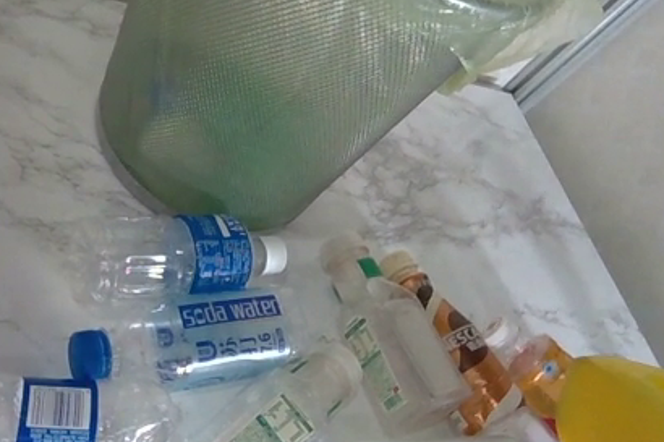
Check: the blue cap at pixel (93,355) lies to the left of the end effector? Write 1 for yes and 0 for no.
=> 1
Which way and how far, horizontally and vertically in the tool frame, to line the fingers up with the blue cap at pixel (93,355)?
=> left 3.7 in / down 8.1 in
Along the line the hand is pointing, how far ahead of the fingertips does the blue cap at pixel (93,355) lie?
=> approximately 8.4 in
